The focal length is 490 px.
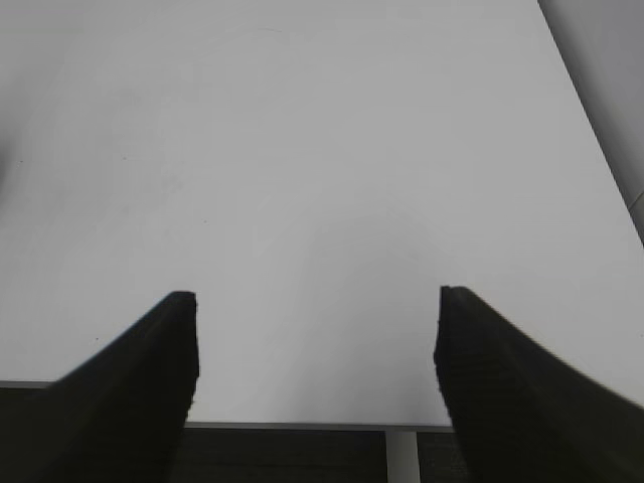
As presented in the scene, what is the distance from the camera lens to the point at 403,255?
394 millimetres

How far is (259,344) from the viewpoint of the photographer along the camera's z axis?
352 mm

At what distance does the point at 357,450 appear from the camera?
980 mm

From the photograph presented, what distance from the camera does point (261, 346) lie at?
1.153ft

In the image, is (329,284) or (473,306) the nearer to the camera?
(473,306)

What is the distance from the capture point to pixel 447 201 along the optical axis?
16.67 inches

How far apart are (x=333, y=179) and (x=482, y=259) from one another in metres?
0.14

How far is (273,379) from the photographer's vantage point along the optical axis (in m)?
0.34

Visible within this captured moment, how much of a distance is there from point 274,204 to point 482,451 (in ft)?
1.12

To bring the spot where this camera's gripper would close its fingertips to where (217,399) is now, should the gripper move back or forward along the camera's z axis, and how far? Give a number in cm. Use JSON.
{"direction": "forward", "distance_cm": 21.0}

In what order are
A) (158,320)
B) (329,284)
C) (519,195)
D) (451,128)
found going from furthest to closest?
(451,128) > (519,195) > (329,284) > (158,320)

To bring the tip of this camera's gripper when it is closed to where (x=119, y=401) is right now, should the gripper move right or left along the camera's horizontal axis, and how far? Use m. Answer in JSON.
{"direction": "left", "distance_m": 0.031}

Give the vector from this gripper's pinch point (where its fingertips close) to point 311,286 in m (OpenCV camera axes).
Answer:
(-0.009, 0.023, 0.257)

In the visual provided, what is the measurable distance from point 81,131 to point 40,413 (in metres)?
0.46

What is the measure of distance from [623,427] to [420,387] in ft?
0.93

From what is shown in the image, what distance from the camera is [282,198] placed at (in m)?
0.42

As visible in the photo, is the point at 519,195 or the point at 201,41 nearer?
the point at 519,195

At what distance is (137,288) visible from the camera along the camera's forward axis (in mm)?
377

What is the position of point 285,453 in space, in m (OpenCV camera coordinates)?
(-0.078, 0.454, 0.981)

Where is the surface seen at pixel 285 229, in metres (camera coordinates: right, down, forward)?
(-0.033, 0.006, 0.407)

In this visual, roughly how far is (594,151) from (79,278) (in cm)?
45.4

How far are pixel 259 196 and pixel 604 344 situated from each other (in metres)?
0.29

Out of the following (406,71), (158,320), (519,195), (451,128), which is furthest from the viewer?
(406,71)

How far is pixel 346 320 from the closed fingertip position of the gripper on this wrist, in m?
0.25

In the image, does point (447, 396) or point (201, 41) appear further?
point (201, 41)

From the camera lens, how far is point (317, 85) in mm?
508

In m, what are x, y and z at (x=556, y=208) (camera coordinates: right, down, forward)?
(0.196, -0.012, 0.419)
